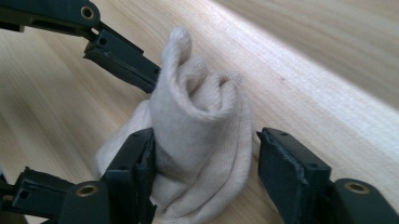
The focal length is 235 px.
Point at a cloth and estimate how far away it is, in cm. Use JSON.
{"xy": [200, 141], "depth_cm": 7.5}
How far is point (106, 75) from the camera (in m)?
0.15
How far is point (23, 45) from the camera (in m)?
0.18
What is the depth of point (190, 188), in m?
0.09
